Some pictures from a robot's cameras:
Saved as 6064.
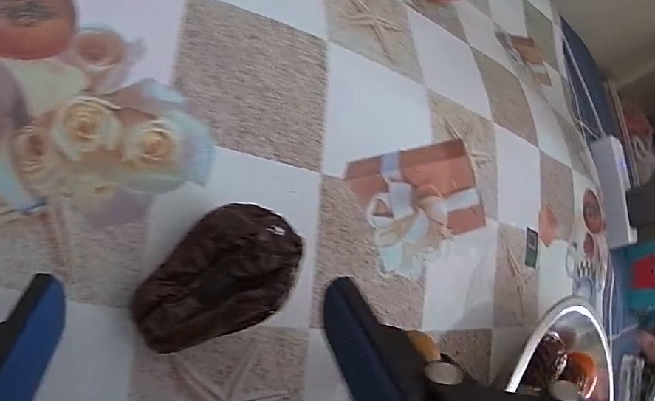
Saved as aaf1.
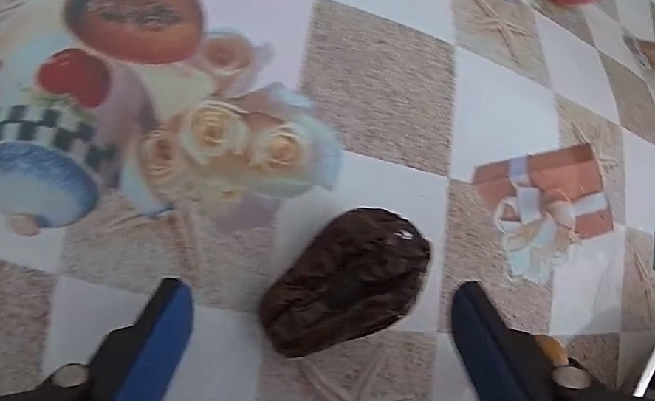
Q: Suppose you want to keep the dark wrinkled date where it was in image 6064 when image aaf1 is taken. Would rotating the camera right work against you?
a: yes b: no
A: b: no
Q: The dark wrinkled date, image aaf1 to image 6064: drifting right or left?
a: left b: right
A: a: left
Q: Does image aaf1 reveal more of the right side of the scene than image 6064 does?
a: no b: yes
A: a: no
